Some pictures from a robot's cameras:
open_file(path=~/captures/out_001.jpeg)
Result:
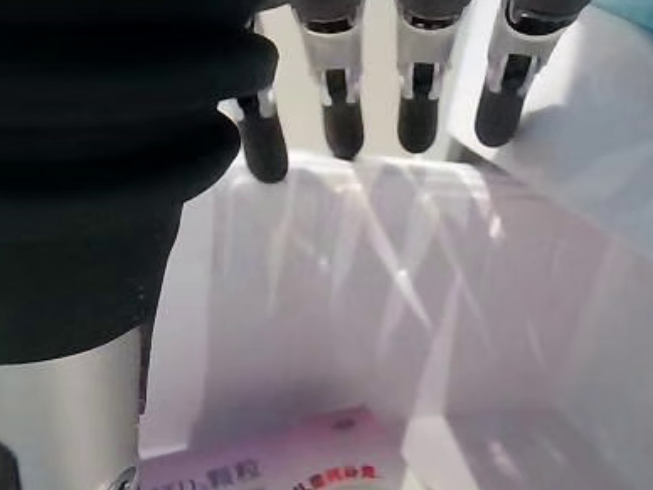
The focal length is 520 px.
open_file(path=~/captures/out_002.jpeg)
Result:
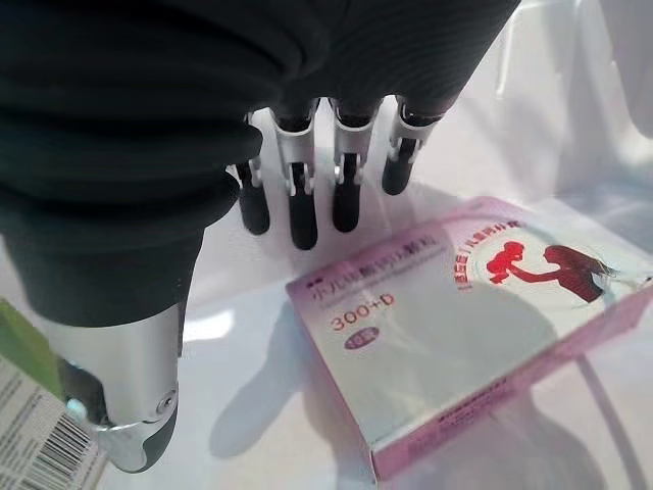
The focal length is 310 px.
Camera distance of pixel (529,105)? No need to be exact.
17 cm from the camera.
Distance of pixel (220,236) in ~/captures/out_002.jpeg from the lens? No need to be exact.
17 cm, roughly.
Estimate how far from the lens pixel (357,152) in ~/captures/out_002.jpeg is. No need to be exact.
Depth: 12 cm.
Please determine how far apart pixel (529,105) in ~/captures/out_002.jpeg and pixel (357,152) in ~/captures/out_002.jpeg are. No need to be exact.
11 cm
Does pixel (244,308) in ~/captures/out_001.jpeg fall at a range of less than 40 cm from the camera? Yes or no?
Yes.
